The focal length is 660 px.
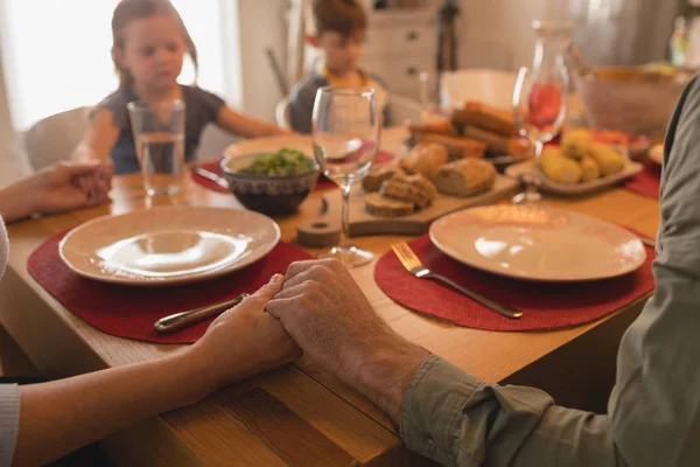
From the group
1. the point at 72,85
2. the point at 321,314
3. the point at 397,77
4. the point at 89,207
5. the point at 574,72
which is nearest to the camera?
the point at 321,314

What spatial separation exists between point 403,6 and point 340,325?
3243 millimetres

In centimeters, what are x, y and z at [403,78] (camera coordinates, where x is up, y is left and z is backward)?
(88, -30, -376)

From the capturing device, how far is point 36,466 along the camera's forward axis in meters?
0.63

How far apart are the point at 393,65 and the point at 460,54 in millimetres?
736

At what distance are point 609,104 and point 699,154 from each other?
1194 mm

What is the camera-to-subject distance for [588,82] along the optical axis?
172 centimetres

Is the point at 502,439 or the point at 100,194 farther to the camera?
the point at 100,194

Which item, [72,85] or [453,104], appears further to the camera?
[72,85]

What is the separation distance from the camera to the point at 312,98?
243 cm

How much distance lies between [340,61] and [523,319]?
5.98ft

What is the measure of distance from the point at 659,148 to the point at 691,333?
1.16 metres

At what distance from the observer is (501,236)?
109 cm

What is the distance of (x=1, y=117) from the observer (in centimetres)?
275

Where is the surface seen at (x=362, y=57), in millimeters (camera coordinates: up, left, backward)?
(948, -66, -3555)

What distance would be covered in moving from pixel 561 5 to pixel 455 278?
3.23 m

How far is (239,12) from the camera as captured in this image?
345 cm

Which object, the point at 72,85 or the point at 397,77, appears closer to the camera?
the point at 72,85

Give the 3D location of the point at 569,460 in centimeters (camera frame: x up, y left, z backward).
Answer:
(-21, -21, -62)

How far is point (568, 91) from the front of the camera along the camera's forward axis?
1.30 m

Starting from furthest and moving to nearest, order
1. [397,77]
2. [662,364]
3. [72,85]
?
[397,77]
[72,85]
[662,364]

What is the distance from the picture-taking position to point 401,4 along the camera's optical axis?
3.64 m

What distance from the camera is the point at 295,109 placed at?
2.39m
